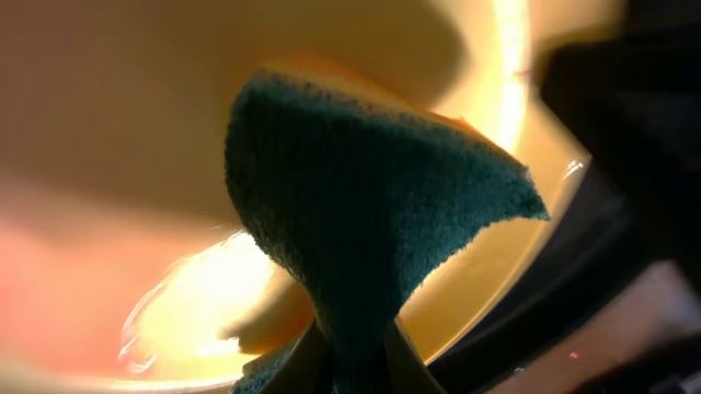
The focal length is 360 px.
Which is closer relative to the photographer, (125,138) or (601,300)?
(125,138)

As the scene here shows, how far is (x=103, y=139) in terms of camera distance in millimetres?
75

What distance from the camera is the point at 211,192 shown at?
89 mm

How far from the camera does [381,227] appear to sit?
0.069 meters

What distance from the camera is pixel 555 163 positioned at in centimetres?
13.7

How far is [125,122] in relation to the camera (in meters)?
0.075

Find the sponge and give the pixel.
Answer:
(362,219)

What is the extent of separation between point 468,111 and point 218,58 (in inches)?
2.72

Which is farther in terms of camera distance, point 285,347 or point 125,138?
point 285,347

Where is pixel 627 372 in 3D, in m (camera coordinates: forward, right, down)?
(0.331, 0.258, 0.165)

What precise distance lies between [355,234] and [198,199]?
1.77 inches

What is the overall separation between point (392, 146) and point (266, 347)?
9.4 centimetres

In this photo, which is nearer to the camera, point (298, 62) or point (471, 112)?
point (298, 62)

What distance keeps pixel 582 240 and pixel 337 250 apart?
0.159 m

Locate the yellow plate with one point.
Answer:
[130,109]

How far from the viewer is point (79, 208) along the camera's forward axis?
0.265 feet

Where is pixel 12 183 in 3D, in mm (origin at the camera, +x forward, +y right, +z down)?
(73, -71, -3)

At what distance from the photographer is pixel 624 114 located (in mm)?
81

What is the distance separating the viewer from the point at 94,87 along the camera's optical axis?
7.0 cm
